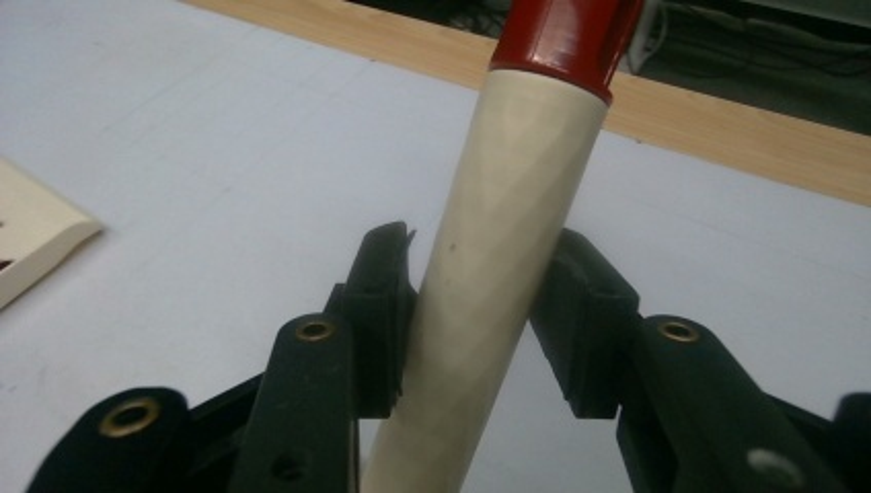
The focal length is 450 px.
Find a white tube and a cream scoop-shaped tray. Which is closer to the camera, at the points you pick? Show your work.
White tube: pixel (537, 120), depth ≈ 7.7 cm
Cream scoop-shaped tray: pixel (46, 224), depth ≈ 25.3 cm
Depths: 7.7 < 25.3
Closer to the camera: white tube
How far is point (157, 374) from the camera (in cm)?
19.8
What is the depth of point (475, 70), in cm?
35.6
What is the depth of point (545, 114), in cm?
7.7
